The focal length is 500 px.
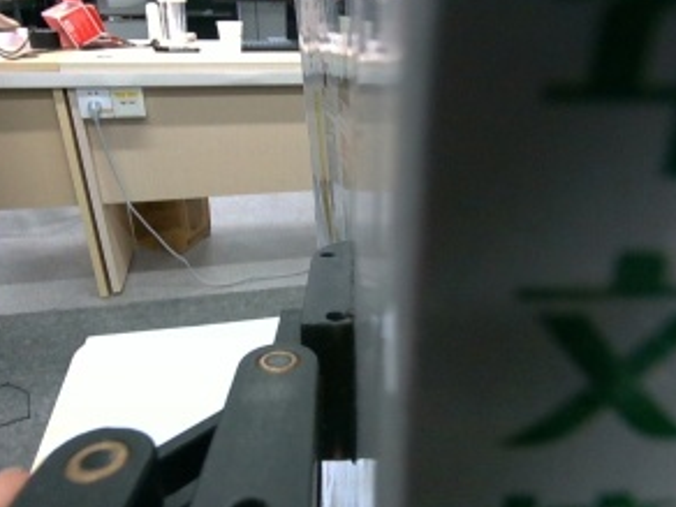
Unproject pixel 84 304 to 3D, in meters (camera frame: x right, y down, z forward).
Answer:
(-0.821, 0.165, 1.649)

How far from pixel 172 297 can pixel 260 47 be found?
2.868 feet

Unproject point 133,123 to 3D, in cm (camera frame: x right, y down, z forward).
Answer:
(-58.9, -37.4, 145.1)

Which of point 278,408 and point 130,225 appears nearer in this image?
point 278,408

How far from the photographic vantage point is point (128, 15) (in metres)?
4.07

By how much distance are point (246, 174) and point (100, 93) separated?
462mm

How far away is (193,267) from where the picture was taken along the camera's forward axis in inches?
73.57

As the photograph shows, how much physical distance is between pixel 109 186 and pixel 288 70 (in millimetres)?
642

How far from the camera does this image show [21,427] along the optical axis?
119.3 centimetres

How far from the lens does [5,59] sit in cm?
135.3

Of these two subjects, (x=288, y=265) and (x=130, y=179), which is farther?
(x=288, y=265)

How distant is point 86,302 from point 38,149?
50.8 cm

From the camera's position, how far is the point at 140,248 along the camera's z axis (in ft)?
6.43

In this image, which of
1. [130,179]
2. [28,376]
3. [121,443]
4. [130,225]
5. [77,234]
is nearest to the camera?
[121,443]

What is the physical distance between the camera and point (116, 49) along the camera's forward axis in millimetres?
1579

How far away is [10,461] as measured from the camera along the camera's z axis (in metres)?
1.11

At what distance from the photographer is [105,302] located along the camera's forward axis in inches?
65.34

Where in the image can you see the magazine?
[607,234]
